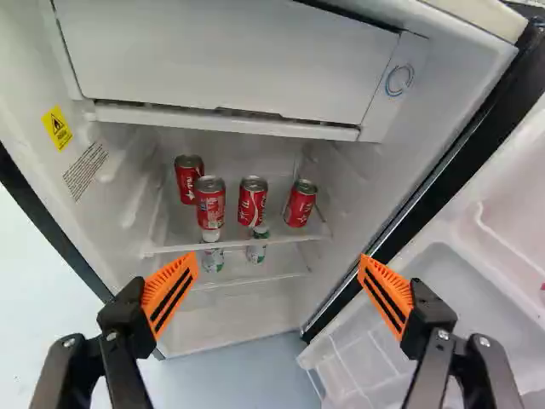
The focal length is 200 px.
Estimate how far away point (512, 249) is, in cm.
16.4
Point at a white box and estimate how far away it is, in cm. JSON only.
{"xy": [222, 60], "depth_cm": 20.0}
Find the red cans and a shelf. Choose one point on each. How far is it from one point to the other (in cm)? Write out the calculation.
Red cans: at (253, 204), depth ≈ 41.2 cm
Shelf: at (174, 249), depth ≈ 38.8 cm
Offset across the image ≈ 17.1 cm
Depth offset = 41.2 − 38.8 = 2.4 cm
Distance = √(offset across the image² + depth offset²) = √(17.1² + 2.4²) = 17.3 cm
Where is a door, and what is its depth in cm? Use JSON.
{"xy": [477, 268], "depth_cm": 19.3}
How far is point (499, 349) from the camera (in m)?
0.093
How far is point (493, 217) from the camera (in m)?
0.199
